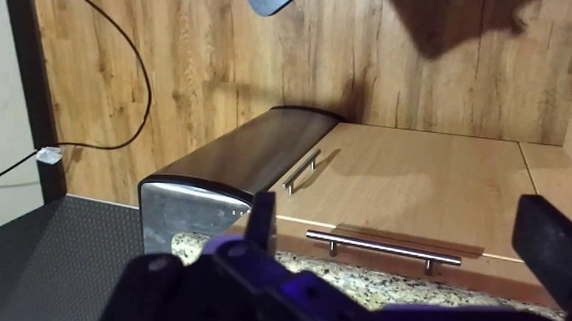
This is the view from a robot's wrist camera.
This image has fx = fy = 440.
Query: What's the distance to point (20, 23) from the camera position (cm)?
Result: 148.5 centimeters.
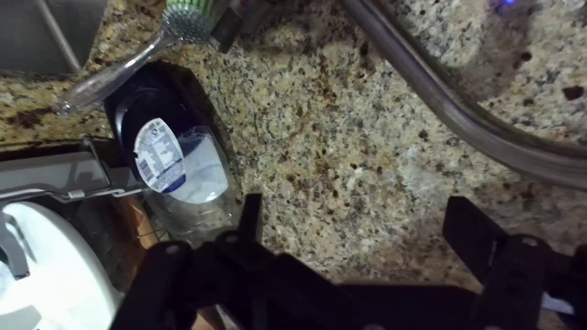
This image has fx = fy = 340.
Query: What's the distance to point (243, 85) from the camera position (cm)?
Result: 40.7 centimeters.
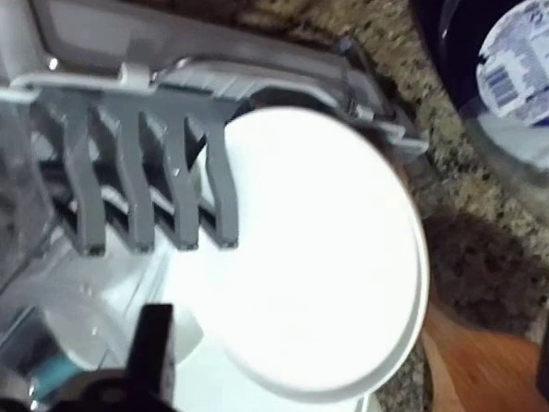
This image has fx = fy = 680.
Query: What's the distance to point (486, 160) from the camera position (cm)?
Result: 47.6 centimeters.
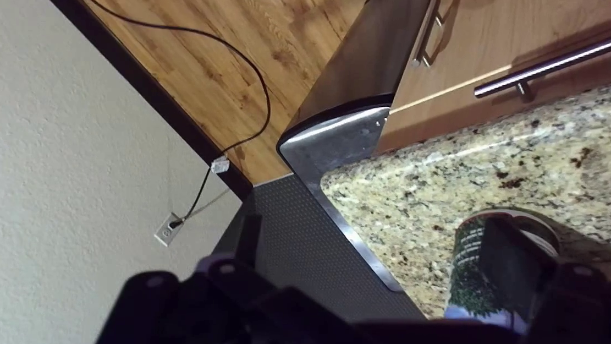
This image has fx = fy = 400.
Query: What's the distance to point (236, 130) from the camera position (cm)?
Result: 159.3 centimeters.
